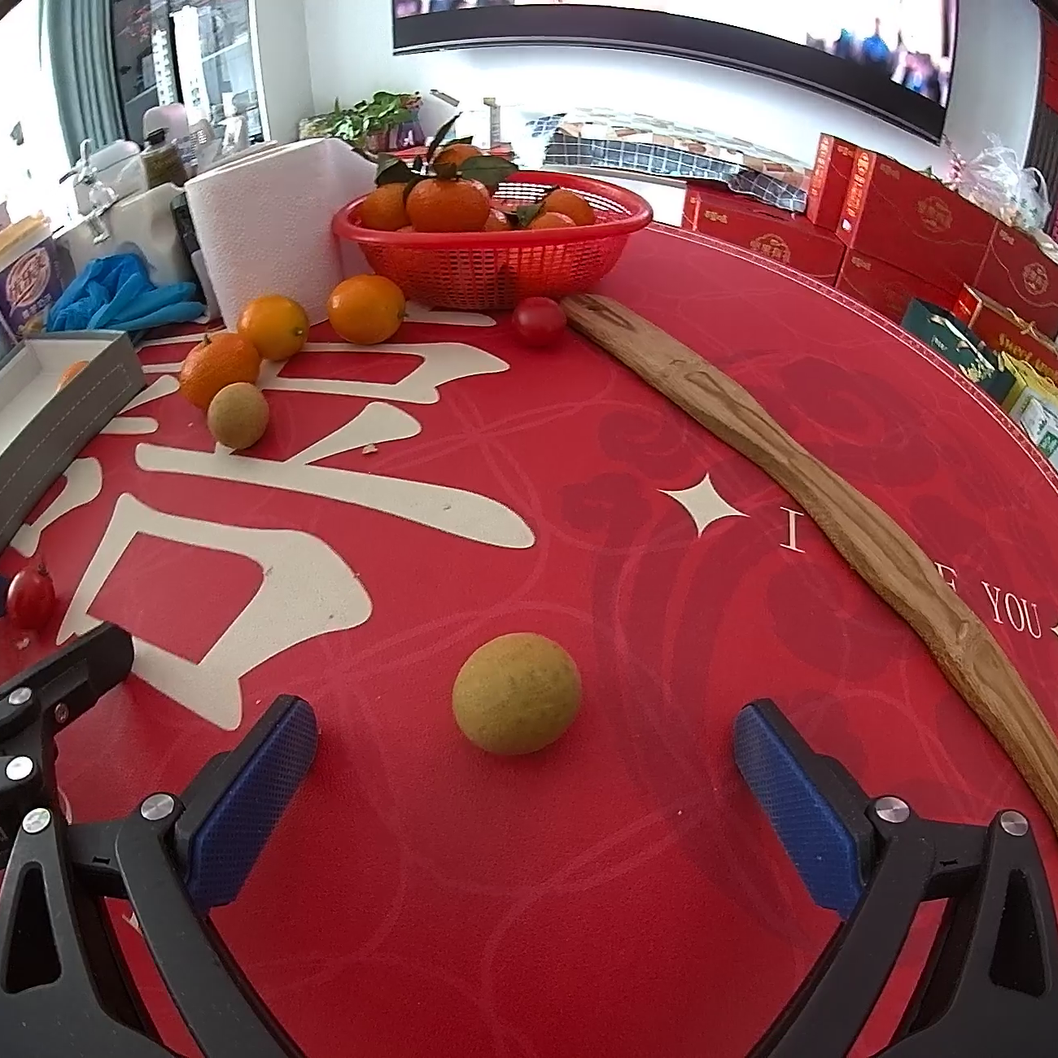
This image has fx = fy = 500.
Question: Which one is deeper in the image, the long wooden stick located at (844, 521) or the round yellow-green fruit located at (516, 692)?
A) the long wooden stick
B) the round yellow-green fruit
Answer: A

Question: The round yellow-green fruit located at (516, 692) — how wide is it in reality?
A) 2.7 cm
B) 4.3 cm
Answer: A

